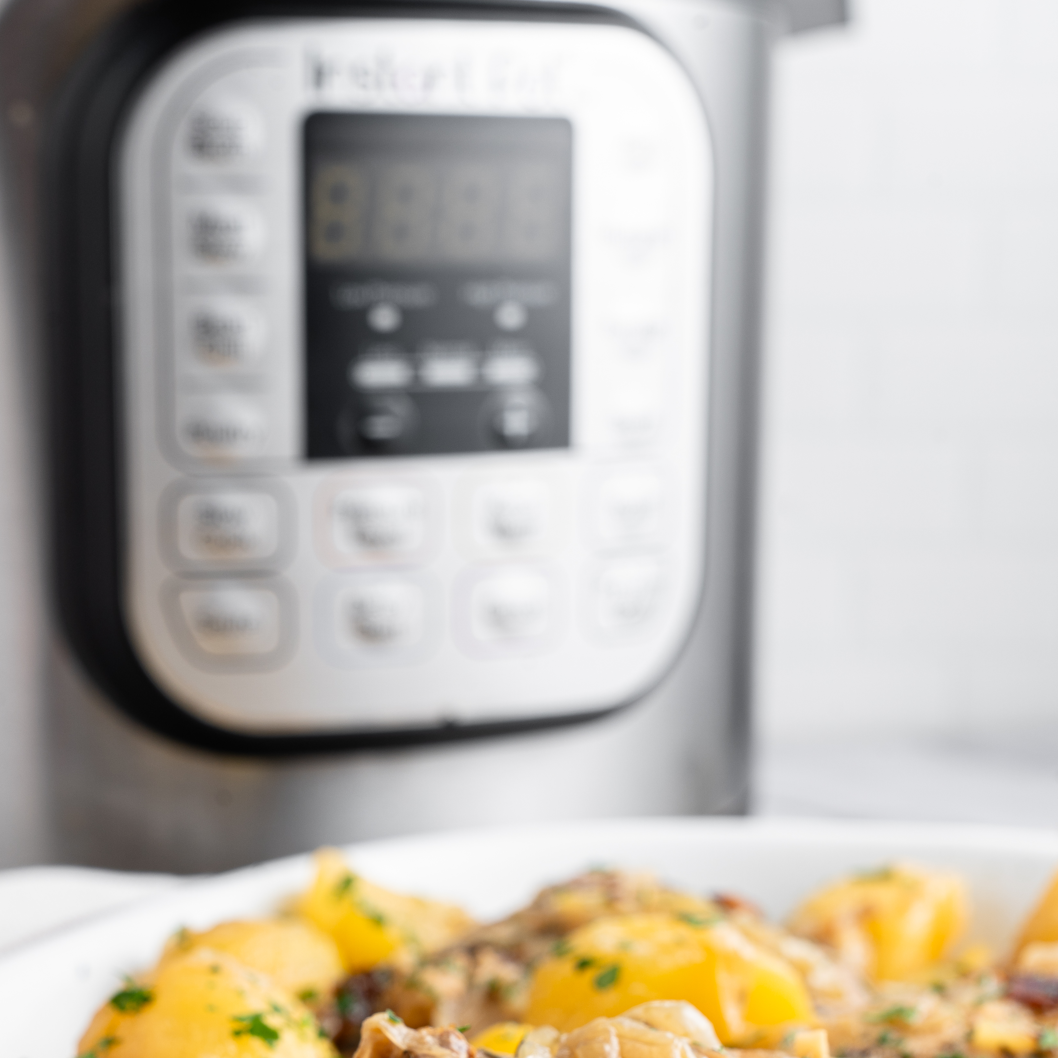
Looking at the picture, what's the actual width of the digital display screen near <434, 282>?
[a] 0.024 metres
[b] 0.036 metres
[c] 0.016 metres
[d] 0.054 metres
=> d
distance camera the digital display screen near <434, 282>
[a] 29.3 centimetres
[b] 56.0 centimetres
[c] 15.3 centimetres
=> b
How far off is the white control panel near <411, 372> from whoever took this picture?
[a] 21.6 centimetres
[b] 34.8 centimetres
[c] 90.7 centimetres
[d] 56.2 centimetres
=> d
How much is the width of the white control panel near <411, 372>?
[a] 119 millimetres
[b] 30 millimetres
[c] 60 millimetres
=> a
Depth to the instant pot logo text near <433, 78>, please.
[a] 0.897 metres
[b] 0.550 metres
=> b
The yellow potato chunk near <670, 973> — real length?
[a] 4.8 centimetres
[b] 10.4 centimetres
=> a
